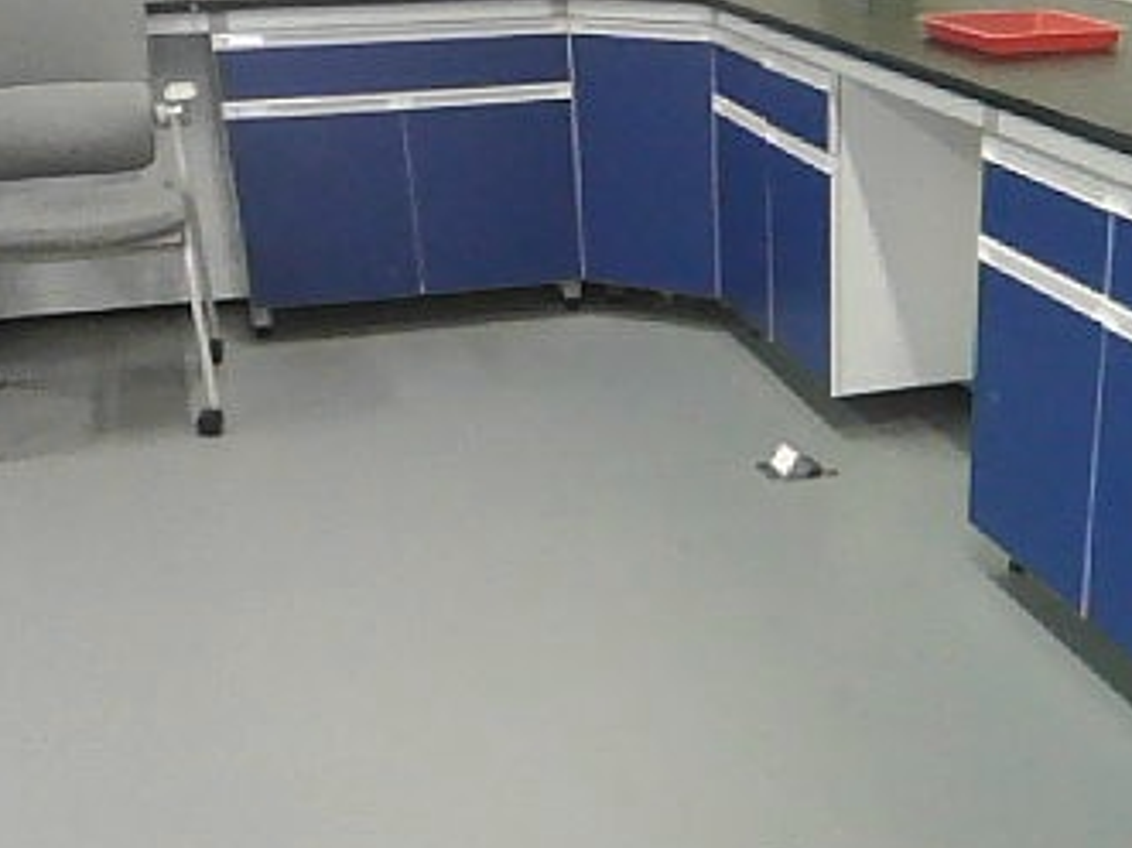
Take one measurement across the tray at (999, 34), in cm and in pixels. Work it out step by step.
True span ≈ 31.1 cm
Edges: (928, 34), (1116, 34)
Apparent span = 1116 - 928 = 188 px
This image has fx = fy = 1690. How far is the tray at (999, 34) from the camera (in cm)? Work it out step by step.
Depth = focal length × true span / apparent span = 1690 × 31.1 / 188 = 279.6 cm
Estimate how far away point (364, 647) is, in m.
2.47
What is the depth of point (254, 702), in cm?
233.0
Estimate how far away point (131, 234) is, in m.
3.22
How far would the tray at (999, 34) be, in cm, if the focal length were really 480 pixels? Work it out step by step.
Depth = focal length × true span / apparent span = 480 × 31.1 / 188 = 79.4 cm
